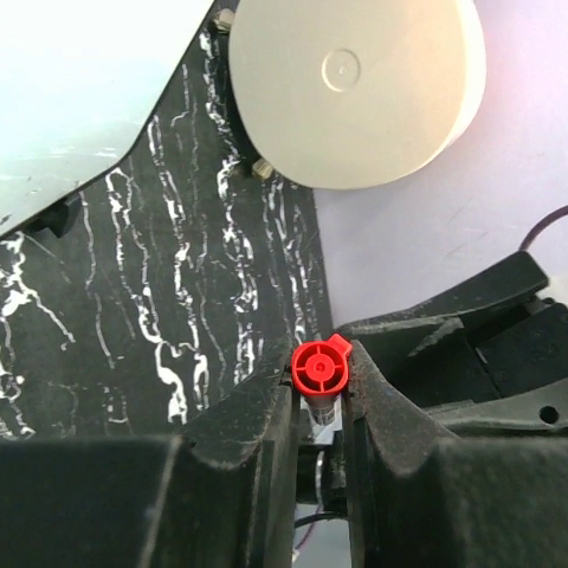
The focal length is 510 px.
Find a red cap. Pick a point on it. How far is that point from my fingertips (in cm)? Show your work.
Where the fingertips would meet: at (319, 350), depth ~ 14.9 cm
Red cap: at (321, 355), depth ~ 11.6 cm
Ahead = object depth - fingertip depth = 11.6 - 14.9 = -3.3 cm
Right of the fingertips ~ 0.1 cm
Down from the fingertips ~ -0.3 cm
Straight-line distance = sqrt(ahead**2 + right**2 + down**2) = sqrt((-3.3)**2 + 0.1**2 + (-0.3)**2) = 3.3 cm
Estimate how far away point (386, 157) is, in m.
0.496
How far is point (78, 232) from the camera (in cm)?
34.1
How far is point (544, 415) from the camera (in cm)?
21.8
